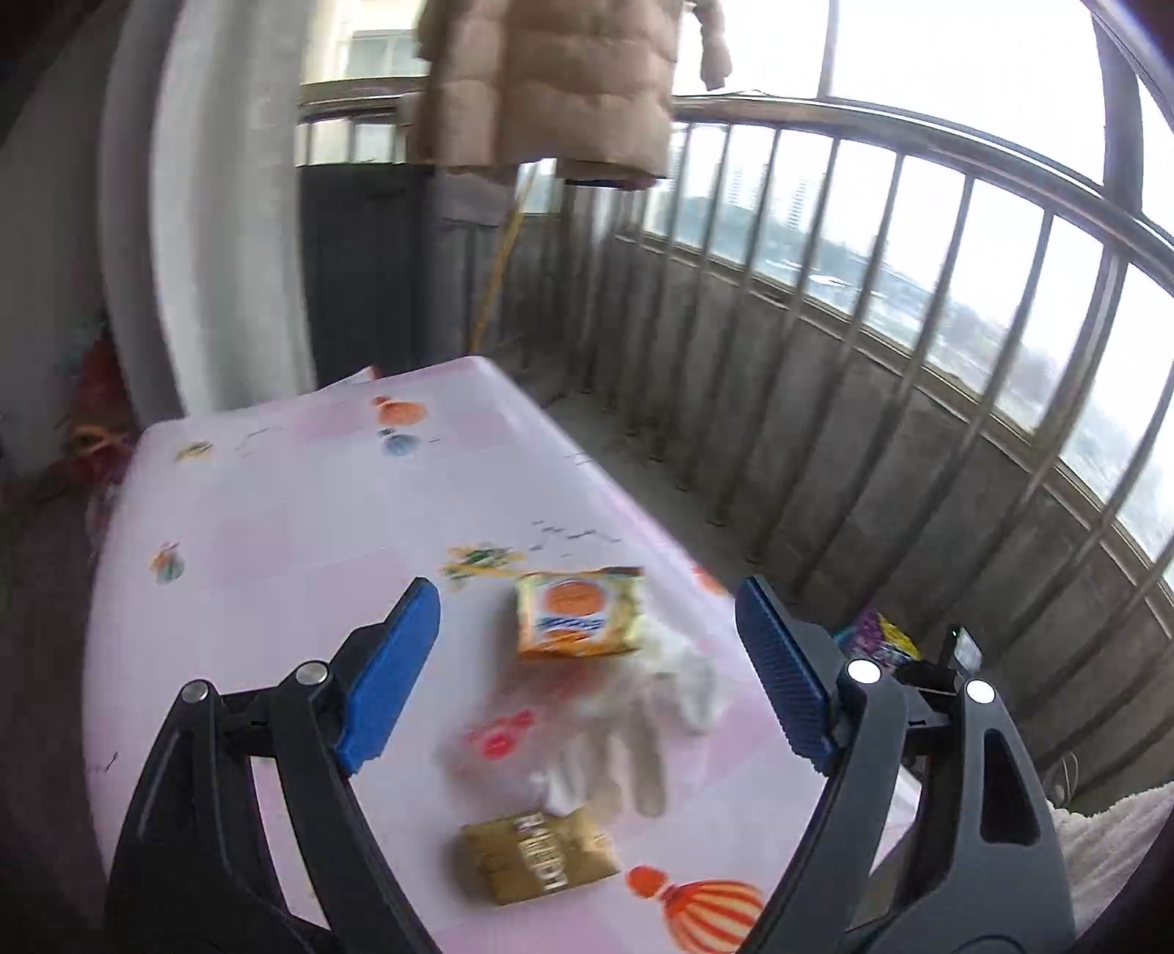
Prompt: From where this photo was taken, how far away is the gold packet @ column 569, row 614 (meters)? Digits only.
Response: 0.293

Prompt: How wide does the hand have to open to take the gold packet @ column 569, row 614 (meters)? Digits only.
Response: 0.082

